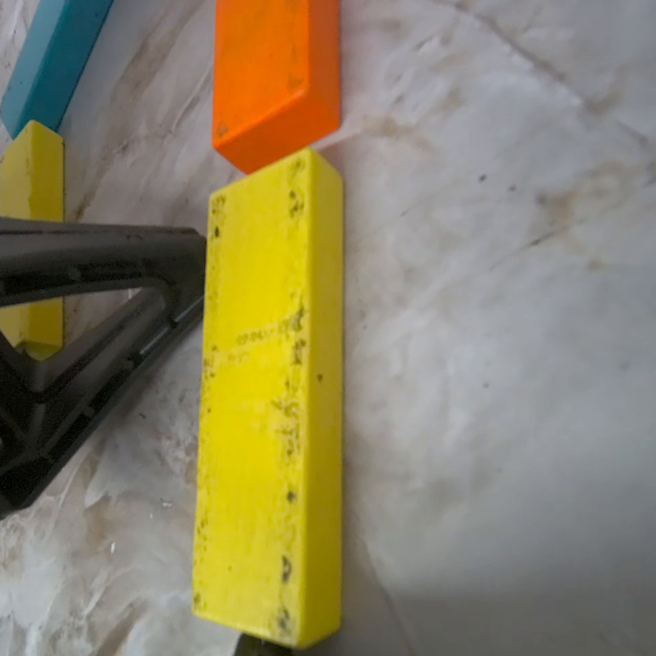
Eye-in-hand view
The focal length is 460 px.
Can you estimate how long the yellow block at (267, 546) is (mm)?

88 mm.

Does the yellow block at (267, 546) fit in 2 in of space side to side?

Yes.

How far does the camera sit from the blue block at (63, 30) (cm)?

17.4 cm.

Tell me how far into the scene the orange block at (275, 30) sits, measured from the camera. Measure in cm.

10.0 cm.

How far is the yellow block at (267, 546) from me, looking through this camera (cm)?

8.5 cm.

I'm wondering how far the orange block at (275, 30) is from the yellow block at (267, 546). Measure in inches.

4.0 in.

